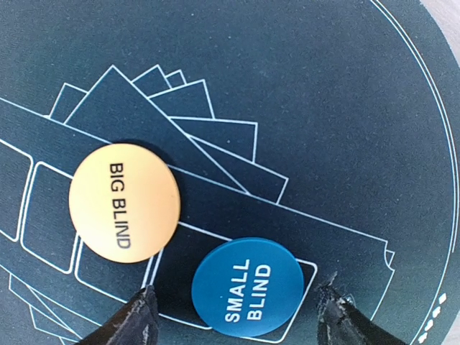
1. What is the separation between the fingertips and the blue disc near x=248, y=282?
~1.0 cm
